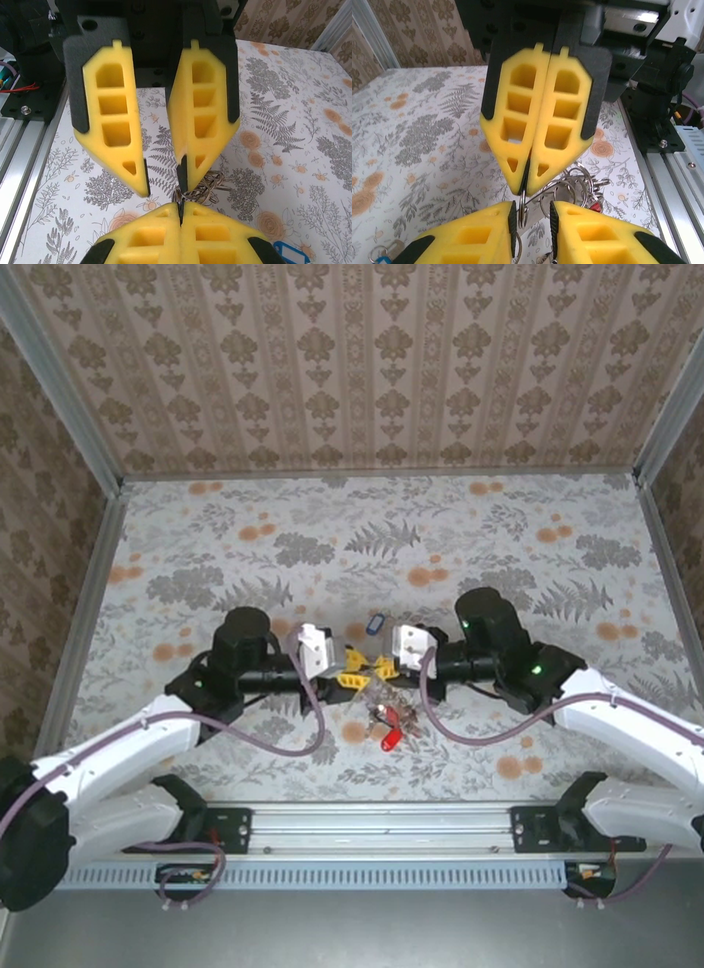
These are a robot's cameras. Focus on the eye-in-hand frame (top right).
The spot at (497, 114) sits 93mm from the camera.
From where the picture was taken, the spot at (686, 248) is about 245mm away.
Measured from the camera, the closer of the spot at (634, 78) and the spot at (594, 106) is the spot at (594, 106).
